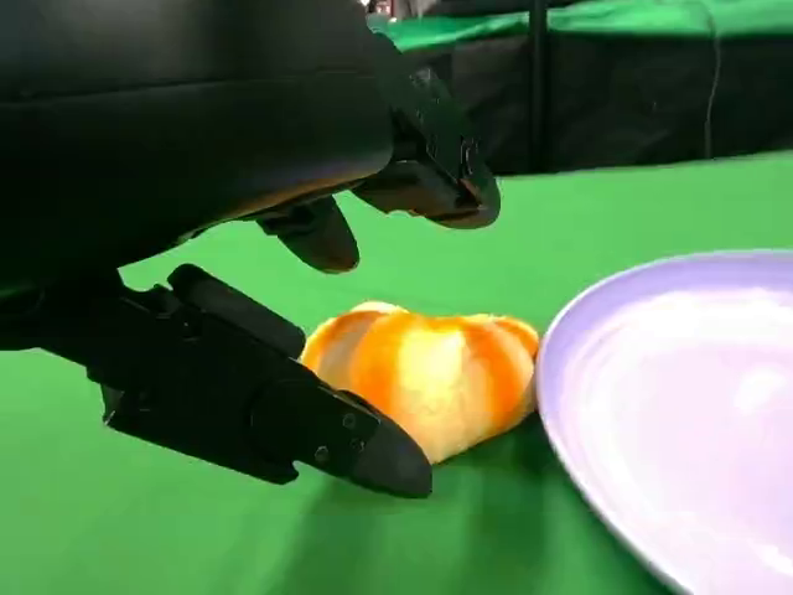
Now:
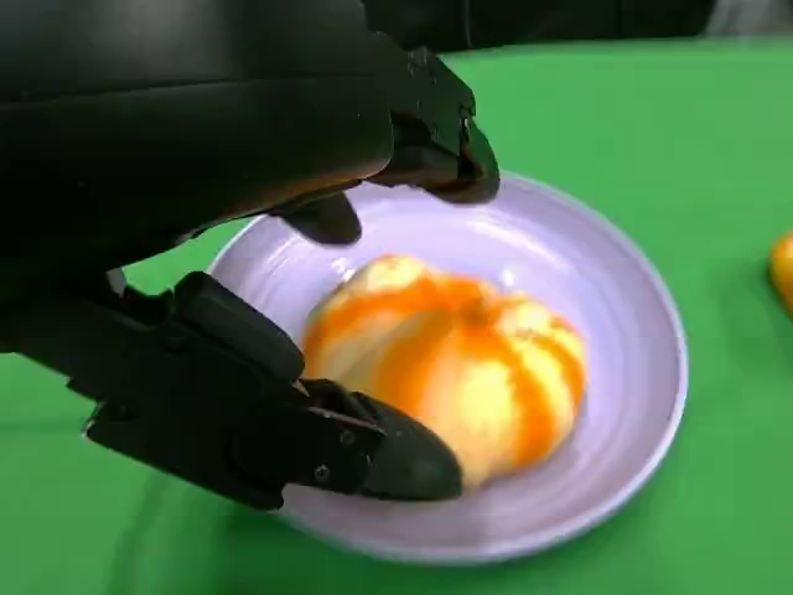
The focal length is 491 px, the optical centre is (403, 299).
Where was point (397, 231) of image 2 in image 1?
[723, 316]
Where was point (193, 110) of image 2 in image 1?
on the gripper
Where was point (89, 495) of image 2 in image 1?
[427, 553]
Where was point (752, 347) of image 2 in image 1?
out of view
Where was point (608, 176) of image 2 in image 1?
out of view
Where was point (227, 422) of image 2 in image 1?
on the gripper
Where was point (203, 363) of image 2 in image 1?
on the gripper
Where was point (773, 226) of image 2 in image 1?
out of view
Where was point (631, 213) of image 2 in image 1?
out of view
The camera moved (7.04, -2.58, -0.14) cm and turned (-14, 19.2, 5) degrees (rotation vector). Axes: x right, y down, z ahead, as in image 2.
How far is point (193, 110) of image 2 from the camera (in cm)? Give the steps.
In image 1: it moves with the camera, so can't triangulate
Depth ≈ 6.1 cm
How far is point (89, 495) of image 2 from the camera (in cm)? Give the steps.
In image 1: (427, 553)
Lens distortion: small
With the camera's turn undone = (427, 553) rotated by (14, -19.2, -5) degrees = (280, 425)
Shift in x = 280 - 89 = 191 px
Pixels from centre = 280 - 403 = -123 px
Depth = (focal length · move right - pixels from centre · move ahead) / shift = (491 · 7.04 - (-123) · (-0.14)) / 191 = (3456.64 - 17.22) / 191 = 3439.42 / 191 = 18.0 cm
